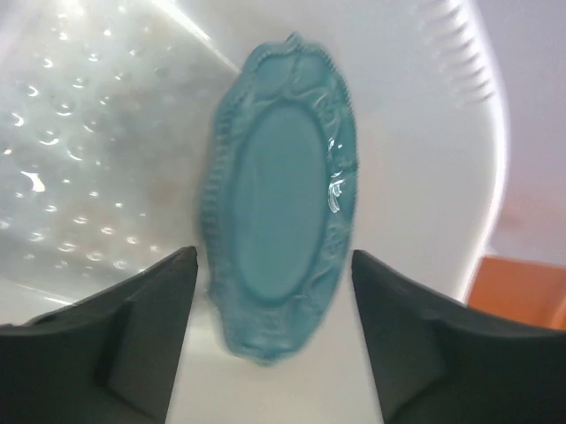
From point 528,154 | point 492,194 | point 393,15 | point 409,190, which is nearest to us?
point 393,15

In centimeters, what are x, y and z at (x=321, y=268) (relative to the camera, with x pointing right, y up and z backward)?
(3.6, -4.2, -27.6)

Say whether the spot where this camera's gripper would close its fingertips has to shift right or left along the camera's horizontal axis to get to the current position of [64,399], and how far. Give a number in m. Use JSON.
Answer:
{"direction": "left", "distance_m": 0.038}

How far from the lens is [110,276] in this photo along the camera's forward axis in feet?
0.744

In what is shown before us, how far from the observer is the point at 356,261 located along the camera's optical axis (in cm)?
14.2

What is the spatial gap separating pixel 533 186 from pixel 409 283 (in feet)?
1.450

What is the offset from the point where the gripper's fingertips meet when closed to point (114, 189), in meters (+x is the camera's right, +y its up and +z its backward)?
(-0.102, 0.035, -0.072)

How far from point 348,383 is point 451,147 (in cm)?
19.7

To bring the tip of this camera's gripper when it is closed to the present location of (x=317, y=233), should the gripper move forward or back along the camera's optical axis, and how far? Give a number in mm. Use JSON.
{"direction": "forward", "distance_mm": 121}

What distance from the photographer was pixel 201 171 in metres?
0.256

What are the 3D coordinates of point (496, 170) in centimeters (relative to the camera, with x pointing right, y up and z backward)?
(16.3, 3.3, -25.3)

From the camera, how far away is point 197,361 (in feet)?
0.916

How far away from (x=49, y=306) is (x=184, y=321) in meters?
0.124

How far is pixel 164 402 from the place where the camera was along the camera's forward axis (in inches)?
4.39

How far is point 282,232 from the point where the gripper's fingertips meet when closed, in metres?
0.097

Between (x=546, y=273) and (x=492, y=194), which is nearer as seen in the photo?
(x=492, y=194)

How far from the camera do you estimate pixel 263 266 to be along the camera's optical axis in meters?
0.237

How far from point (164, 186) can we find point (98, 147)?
48 millimetres

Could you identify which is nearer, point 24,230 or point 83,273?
point 24,230

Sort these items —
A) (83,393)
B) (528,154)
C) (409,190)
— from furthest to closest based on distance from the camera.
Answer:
(528,154) > (409,190) > (83,393)

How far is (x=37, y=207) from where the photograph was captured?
0.196 m

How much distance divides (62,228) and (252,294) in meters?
0.124

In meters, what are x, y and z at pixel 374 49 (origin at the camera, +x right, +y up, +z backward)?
(0.062, 0.105, -0.217)

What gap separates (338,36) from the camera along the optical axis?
0.713 feet

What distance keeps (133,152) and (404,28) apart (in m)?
0.182

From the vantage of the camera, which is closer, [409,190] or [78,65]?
[78,65]

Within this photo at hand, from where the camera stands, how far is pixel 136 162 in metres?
0.228
